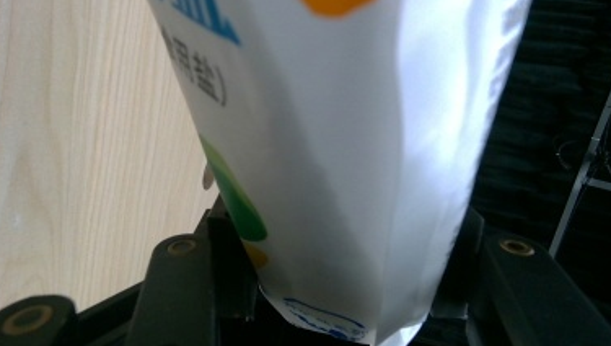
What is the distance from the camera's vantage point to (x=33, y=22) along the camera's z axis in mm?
159

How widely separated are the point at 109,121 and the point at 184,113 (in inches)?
4.31

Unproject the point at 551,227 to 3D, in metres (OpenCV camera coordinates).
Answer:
(1.408, 0.312, 2.051)

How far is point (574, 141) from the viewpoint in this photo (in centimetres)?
193.1

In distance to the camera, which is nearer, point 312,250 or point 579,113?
point 312,250

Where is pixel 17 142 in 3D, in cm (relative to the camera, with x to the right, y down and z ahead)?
(-13.9, -1.4, 16.6)

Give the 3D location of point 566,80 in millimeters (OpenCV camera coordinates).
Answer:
(1373, -486, 1873)

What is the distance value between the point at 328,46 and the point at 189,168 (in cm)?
36.0

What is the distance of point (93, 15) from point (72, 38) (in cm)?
2.1

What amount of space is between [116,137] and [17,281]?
0.333ft

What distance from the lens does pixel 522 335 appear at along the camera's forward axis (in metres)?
0.055

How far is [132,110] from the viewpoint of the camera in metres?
0.250

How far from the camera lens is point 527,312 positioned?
5.6cm

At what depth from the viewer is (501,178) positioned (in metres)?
2.039

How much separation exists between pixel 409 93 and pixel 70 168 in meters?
0.220

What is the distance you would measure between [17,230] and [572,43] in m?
2.357

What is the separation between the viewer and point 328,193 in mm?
57

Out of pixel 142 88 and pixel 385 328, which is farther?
pixel 142 88

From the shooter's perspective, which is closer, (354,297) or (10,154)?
(354,297)

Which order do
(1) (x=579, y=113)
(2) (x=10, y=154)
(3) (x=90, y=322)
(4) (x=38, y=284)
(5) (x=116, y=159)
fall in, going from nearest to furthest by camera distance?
(3) (x=90, y=322) < (2) (x=10, y=154) < (4) (x=38, y=284) < (5) (x=116, y=159) < (1) (x=579, y=113)

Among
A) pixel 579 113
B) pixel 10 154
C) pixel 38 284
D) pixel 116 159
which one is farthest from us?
pixel 579 113

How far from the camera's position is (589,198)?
1986 millimetres

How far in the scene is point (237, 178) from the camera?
64mm
